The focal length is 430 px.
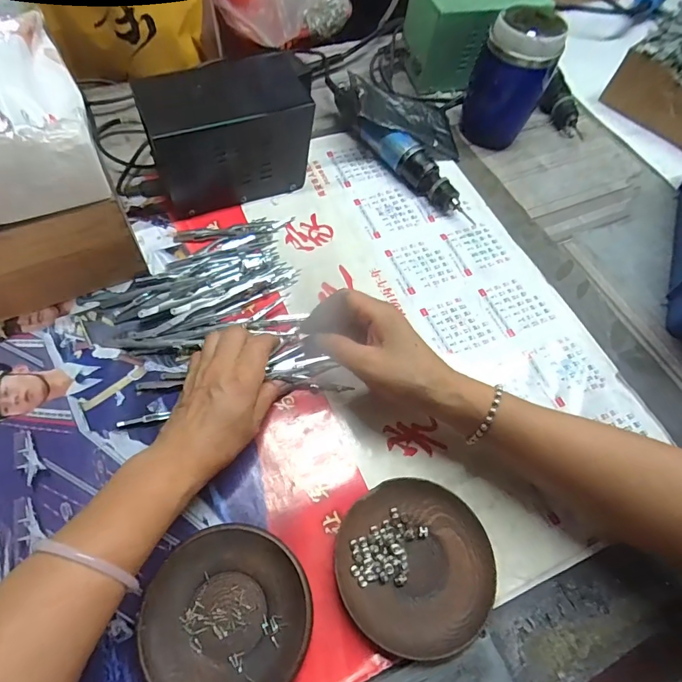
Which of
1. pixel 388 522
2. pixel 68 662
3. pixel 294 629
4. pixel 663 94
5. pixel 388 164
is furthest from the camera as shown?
pixel 663 94

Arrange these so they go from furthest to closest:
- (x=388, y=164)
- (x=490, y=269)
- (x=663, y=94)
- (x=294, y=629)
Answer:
(x=663, y=94), (x=388, y=164), (x=490, y=269), (x=294, y=629)

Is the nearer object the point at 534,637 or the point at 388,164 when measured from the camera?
the point at 534,637

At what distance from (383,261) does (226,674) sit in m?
0.385

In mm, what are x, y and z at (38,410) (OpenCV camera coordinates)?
(-257, 60, 353)

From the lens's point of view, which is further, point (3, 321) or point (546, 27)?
point (546, 27)

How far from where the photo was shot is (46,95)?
0.303 metres

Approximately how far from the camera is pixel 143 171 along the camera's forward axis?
0.500 metres

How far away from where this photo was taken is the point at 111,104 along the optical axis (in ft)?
1.828

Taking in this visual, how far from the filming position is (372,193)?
20.45 inches

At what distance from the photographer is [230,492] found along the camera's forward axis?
334mm

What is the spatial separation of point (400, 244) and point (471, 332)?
129 mm

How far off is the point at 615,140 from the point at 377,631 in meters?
0.688

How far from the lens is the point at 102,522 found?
24.5 cm

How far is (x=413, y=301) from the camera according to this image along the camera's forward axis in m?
0.445

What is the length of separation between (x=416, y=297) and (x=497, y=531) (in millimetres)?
231

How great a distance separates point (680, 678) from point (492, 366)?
0.844 ft

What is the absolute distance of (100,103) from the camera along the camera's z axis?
0.555m

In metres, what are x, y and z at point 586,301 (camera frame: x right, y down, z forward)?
(0.265, -0.042, 0.470)

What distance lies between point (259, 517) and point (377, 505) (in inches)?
3.66

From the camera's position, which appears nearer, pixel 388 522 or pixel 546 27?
pixel 388 522

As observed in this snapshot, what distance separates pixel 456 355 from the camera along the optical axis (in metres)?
0.415

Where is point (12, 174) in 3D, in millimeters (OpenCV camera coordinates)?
(-227, -114, 293)
